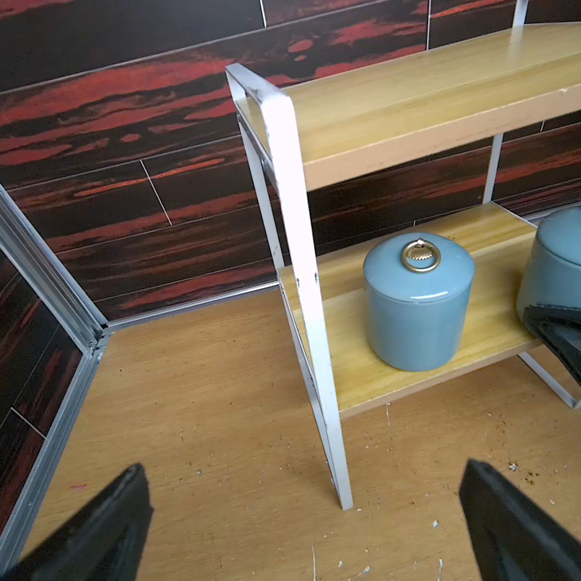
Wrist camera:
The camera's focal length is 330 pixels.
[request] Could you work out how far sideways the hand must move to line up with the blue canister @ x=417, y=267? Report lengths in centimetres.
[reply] I'd say 7 cm right.
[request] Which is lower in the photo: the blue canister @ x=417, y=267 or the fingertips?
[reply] The fingertips are lower in the photo.
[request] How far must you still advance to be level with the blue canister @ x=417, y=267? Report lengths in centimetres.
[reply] Roughly 13 cm.
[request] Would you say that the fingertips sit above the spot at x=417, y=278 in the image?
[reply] No.
